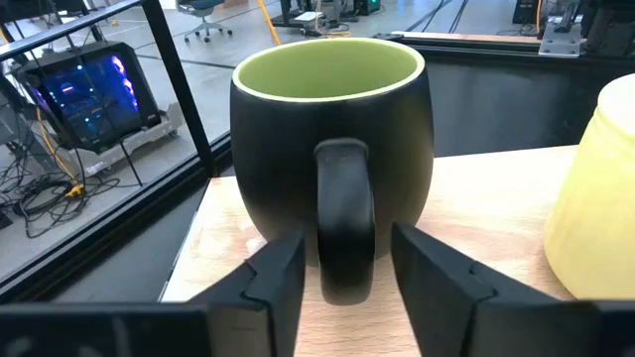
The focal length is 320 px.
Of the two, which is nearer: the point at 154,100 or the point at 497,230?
the point at 497,230

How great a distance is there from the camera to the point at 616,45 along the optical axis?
0.440 metres

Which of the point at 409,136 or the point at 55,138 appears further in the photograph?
the point at 55,138

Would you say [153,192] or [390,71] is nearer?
[390,71]

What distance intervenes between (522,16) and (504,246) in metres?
3.639

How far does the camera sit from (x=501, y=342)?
0.169 ft

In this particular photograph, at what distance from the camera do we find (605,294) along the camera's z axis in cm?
14.1

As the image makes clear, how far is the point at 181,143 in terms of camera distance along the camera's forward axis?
7.442 feet

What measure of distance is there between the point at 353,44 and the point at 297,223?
101 millimetres

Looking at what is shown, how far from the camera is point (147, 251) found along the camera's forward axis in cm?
27.6

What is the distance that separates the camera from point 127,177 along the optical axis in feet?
6.608

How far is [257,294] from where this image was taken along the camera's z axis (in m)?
0.060

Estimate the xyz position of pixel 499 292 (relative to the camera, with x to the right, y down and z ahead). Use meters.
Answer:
(0.034, 0.021, 0.060)

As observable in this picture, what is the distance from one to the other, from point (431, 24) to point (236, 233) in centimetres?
376.8

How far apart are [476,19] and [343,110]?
375.8 cm

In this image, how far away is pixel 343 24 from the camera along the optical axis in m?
4.055

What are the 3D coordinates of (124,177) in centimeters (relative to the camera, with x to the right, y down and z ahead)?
(-123.6, -3.3, 201.6)
